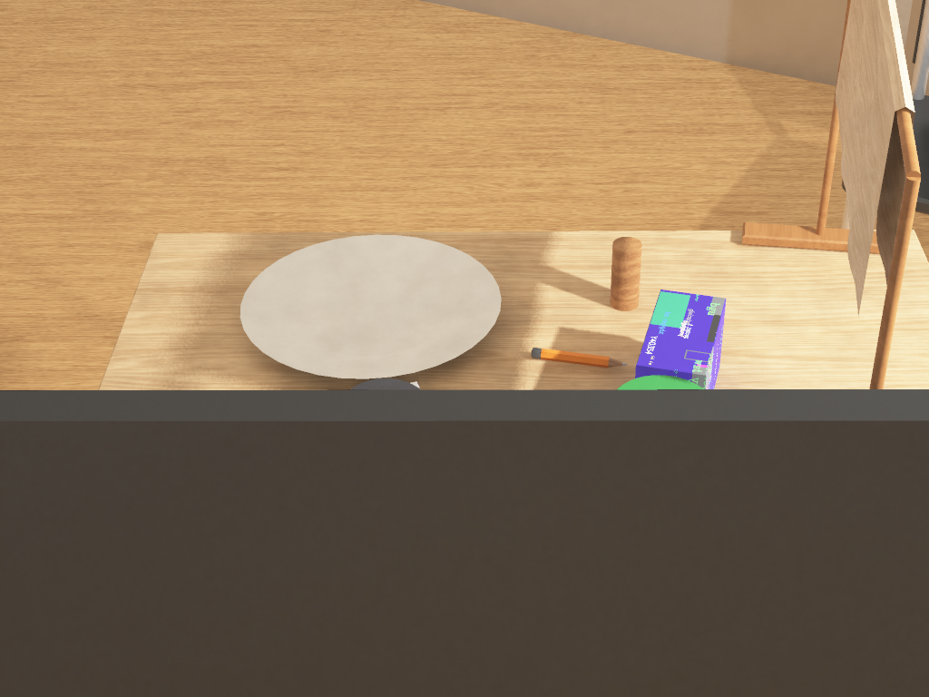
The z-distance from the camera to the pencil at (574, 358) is 1.39 metres.
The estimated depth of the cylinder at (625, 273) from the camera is 1.44 metres.
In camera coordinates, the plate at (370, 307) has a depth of 1.47 metres.
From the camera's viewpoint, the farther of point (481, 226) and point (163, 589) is point (481, 226).
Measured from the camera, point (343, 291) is 1.50 metres away.
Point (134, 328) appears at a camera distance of 1.46 metres.
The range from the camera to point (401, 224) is 3.46 metres.
